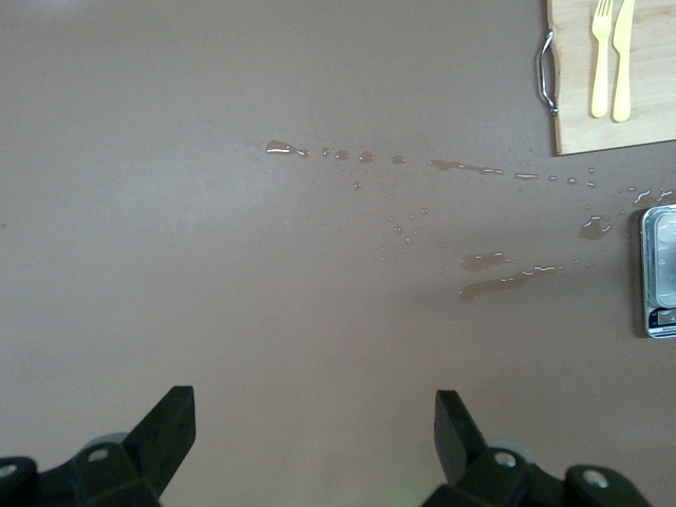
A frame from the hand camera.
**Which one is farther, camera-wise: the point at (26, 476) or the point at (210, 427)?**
point at (210, 427)

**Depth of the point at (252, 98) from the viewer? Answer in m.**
0.606

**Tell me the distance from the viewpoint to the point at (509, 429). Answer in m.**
0.672

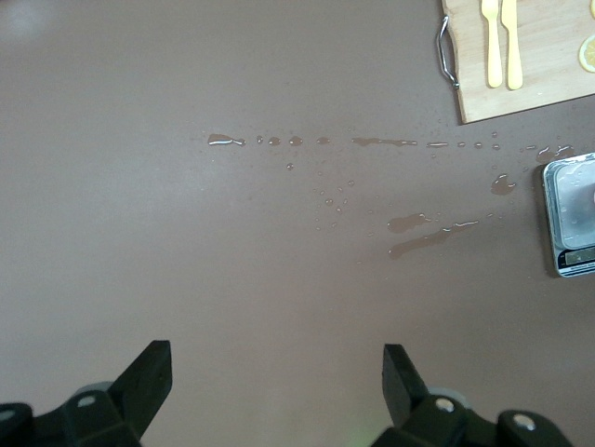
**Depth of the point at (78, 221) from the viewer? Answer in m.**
0.642

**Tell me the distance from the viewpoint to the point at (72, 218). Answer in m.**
0.641

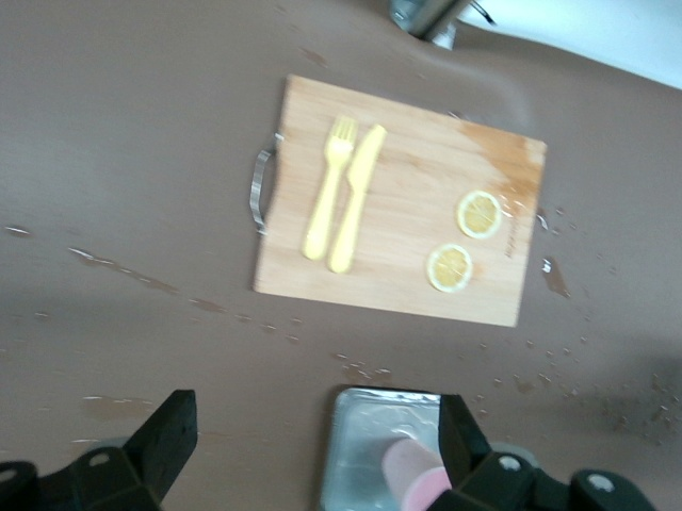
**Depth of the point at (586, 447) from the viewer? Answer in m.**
0.590

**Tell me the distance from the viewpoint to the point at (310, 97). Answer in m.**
0.458

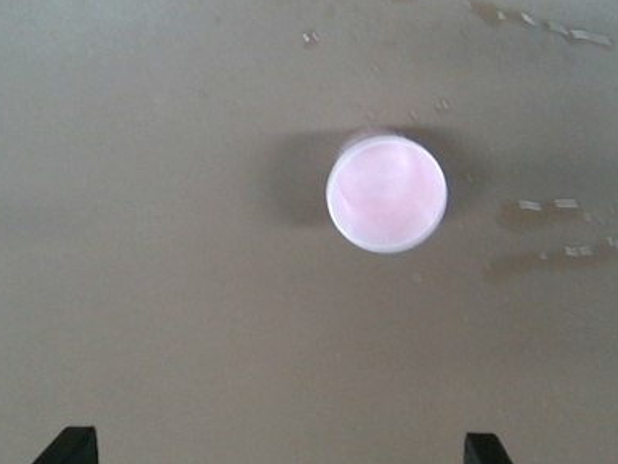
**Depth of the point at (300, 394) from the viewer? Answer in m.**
0.557

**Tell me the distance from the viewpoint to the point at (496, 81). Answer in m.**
0.459

